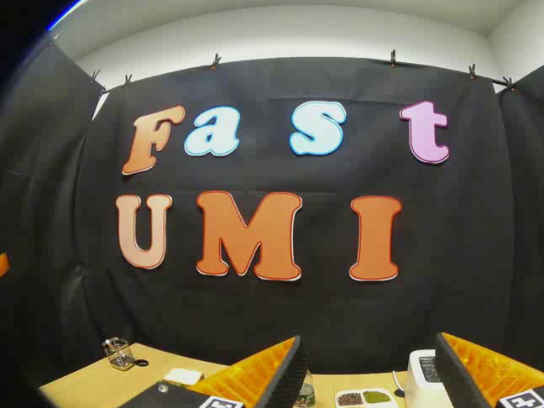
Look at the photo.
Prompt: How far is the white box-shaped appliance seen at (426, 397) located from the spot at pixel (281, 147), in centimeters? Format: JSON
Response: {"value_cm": 90.1}

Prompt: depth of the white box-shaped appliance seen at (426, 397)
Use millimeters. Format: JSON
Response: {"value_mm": 329}

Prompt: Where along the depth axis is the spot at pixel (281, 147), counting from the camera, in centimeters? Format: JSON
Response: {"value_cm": 90.4}

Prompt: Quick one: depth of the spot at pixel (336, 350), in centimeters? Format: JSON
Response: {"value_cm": 75.5}

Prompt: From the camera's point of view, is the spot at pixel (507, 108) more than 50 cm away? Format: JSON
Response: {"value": true}

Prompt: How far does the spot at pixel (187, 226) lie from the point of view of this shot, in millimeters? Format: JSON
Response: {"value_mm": 920}

